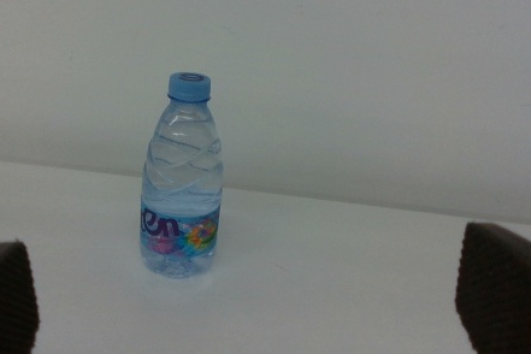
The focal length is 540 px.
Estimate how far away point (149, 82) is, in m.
0.63
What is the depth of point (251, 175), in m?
0.66
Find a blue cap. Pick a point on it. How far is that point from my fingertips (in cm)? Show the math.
Where the fingertips would meet: at (252, 289), depth ≈ 11.9 cm
Blue cap: at (188, 84), depth ≈ 39.5 cm
Ahead = object depth − fingertip depth = 39.5 − 11.9 = 27.6 cm
Right of the fingertips ≈ -2.9 cm
Down from the fingertips ≈ -7.4 cm
Total distance = √(ahead² + right² + down²) = √(27.6² + (-2.9)² + (-7.4)²) = 28.7 cm
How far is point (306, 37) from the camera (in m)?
0.60
